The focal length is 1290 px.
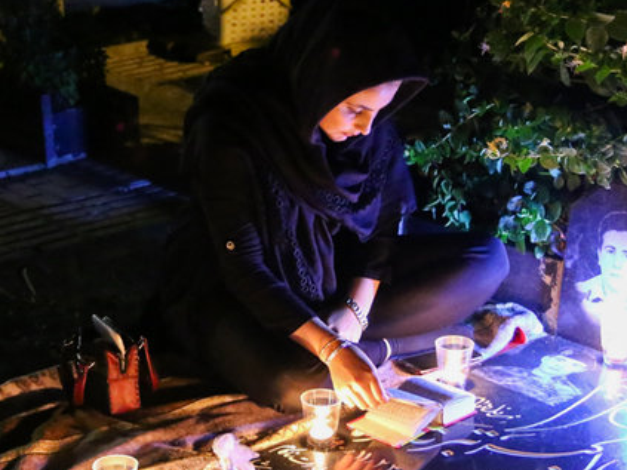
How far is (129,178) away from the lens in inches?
331

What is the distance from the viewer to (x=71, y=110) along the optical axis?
28.4ft

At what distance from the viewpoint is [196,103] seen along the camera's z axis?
5032 millimetres

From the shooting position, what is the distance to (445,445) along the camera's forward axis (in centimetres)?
479

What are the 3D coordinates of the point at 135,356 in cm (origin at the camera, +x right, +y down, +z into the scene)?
(-67, 46, 484)

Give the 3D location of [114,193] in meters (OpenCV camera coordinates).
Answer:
(-1.25, -0.26, 8.13)

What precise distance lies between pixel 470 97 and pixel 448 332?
1.05 metres

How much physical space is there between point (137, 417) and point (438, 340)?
1.28 m

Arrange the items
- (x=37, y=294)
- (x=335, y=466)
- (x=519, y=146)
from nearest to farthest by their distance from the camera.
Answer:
(x=335, y=466)
(x=519, y=146)
(x=37, y=294)

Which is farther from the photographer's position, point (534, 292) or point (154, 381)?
point (534, 292)

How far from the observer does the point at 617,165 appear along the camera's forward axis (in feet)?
17.6

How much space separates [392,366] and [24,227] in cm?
309

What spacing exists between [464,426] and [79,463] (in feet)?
4.94

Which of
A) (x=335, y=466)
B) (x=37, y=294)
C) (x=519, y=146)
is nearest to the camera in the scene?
(x=335, y=466)

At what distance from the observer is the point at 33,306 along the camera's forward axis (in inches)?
252

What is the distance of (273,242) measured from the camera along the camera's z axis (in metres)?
4.92

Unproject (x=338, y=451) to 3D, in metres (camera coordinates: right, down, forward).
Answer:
(0.09, 0.79, 4.69)

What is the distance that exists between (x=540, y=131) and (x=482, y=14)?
62 cm

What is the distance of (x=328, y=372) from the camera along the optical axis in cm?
477

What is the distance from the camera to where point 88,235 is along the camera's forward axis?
7408 millimetres

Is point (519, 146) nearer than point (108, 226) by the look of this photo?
Yes

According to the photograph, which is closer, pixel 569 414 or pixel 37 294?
pixel 569 414

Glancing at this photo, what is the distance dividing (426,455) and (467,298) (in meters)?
0.93
